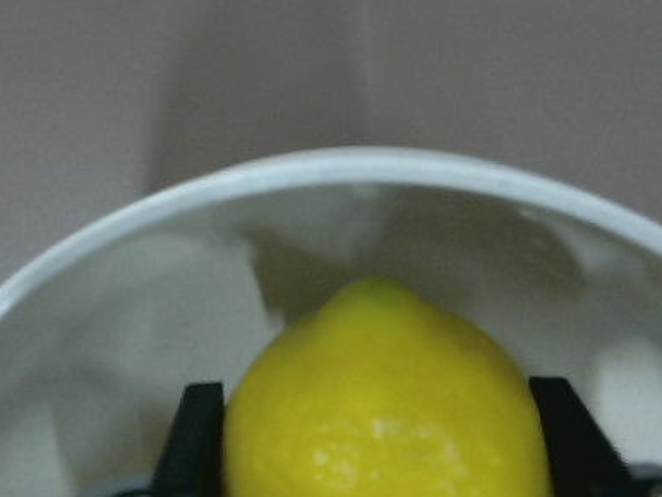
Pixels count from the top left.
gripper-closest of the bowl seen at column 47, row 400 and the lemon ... The lemon
